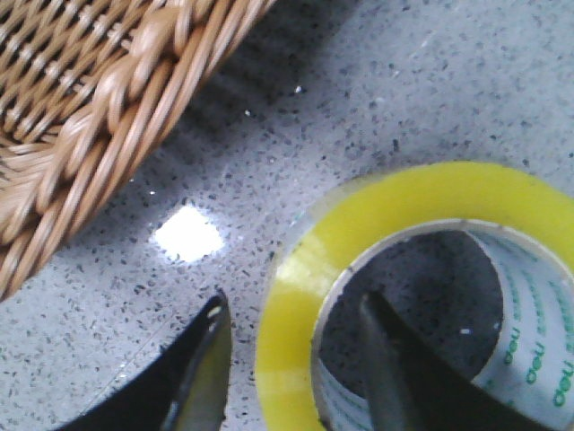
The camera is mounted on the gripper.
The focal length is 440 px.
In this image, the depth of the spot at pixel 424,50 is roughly 16.2 cm.
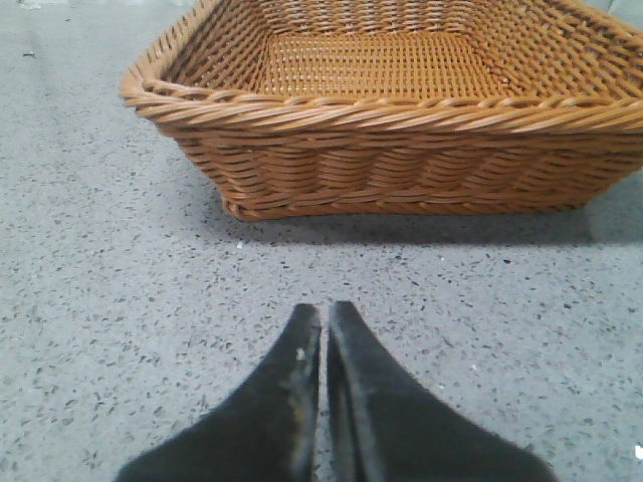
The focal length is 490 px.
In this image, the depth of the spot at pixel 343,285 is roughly 19.8 cm.
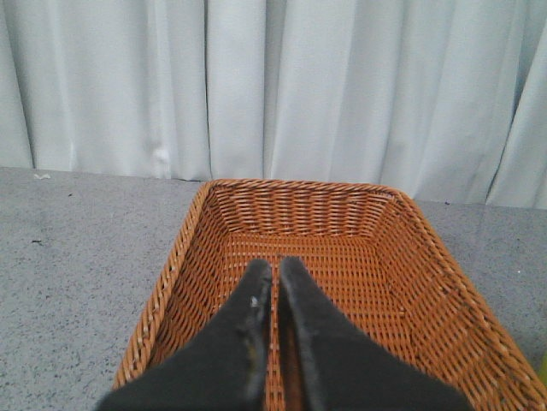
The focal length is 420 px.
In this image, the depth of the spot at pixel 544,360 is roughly 35.4 cm.
